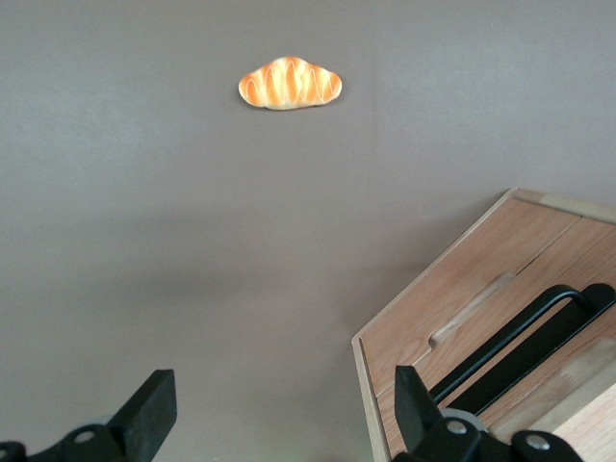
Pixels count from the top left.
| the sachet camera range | Can't see any sachet |
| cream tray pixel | Cream tray not visible |
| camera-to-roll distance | 476 mm |
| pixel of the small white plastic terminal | Not in the image |
